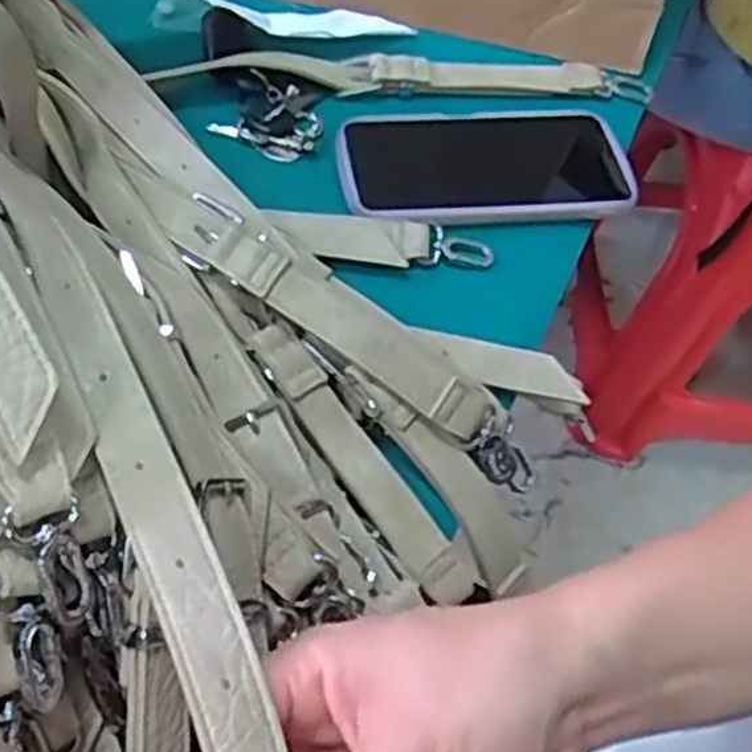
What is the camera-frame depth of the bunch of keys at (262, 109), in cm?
54.1
